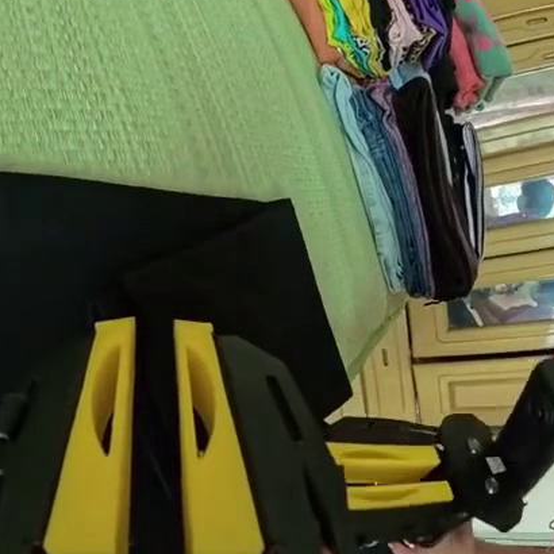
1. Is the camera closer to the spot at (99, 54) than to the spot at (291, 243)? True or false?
true
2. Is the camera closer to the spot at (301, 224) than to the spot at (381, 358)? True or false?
true
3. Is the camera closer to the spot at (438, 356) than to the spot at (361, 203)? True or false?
false
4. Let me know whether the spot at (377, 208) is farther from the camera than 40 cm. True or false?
true
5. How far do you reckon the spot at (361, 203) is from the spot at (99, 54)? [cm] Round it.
79 cm
